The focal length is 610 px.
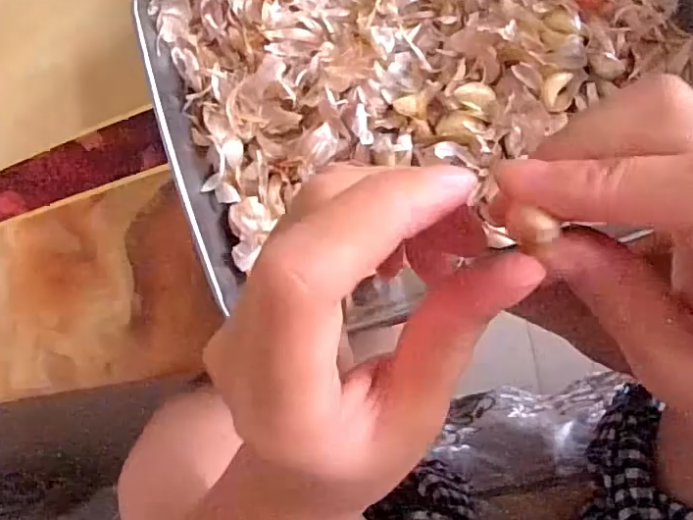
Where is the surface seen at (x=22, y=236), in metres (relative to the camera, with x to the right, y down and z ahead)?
(-0.195, -0.011, 0.327)

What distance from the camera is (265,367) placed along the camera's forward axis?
10.7 centimetres

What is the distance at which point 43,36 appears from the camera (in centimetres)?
31.4

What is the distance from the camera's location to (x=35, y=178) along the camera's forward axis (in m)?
0.32

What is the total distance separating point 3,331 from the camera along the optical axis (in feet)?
1.14

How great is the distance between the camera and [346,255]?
0.333 ft

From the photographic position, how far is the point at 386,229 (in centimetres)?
10.4

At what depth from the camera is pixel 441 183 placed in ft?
0.36

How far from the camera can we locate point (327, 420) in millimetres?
116

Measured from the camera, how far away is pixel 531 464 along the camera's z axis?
1.614 feet

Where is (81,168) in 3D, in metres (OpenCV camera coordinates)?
(-0.150, -0.049, 0.315)
